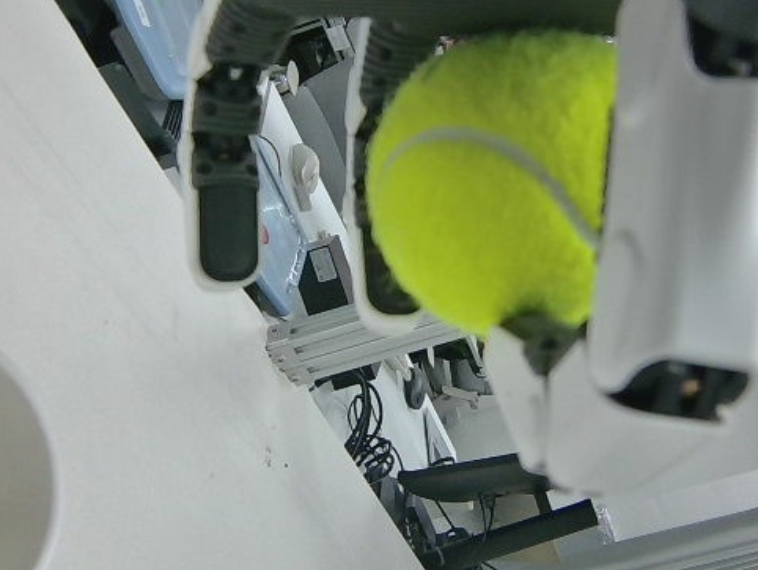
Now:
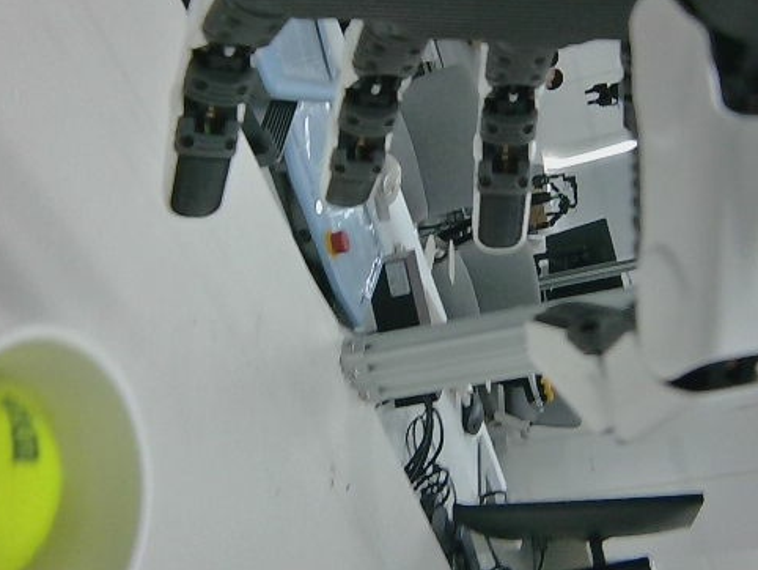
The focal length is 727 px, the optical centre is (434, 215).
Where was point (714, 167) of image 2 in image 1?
moved
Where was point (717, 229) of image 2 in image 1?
moved
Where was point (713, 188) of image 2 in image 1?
moved
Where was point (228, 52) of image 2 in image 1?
on the gripper
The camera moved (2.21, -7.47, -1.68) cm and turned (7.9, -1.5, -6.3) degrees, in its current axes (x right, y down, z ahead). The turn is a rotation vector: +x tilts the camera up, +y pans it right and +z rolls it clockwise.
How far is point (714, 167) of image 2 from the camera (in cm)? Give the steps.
Match in image 1: it moved, so can't triangulate
Depth ≈ 8.2 cm
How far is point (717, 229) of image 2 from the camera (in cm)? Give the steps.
Match in image 1: it moved, so can't triangulate
Depth ≈ 8.4 cm
